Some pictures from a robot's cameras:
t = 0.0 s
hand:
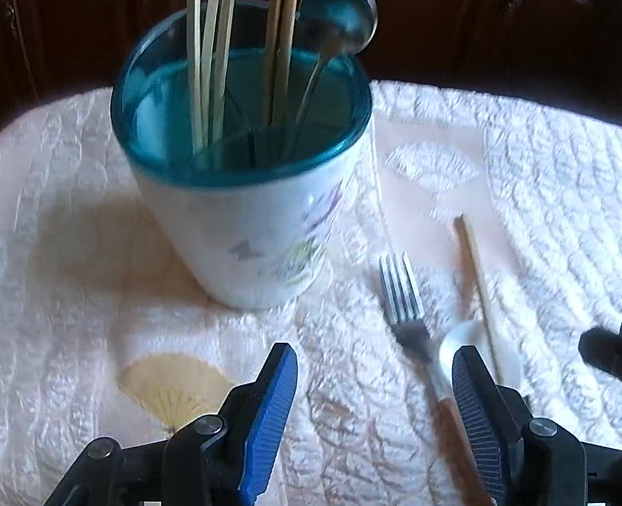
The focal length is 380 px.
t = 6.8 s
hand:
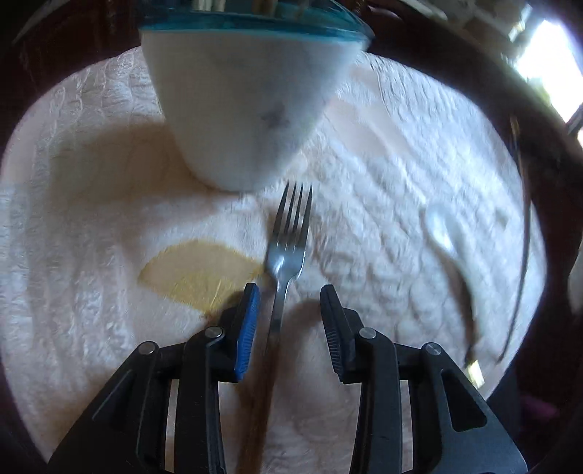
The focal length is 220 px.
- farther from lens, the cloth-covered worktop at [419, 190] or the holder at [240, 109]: The cloth-covered worktop.
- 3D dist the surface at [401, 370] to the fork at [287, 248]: 97 mm.
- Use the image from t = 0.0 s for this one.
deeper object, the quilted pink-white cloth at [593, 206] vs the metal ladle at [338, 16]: The quilted pink-white cloth.
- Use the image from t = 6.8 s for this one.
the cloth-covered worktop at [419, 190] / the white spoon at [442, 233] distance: 50 mm.
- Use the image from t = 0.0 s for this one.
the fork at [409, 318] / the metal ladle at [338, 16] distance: 174 mm.
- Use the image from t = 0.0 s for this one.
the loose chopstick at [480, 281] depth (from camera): 240 mm.
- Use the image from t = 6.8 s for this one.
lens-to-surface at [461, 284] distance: 163 mm.
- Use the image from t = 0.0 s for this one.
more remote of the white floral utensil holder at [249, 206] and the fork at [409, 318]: The fork.
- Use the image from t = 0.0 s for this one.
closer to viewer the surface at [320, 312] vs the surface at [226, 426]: The surface at [226, 426].
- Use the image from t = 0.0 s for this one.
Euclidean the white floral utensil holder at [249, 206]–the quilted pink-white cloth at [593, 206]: 329 mm.
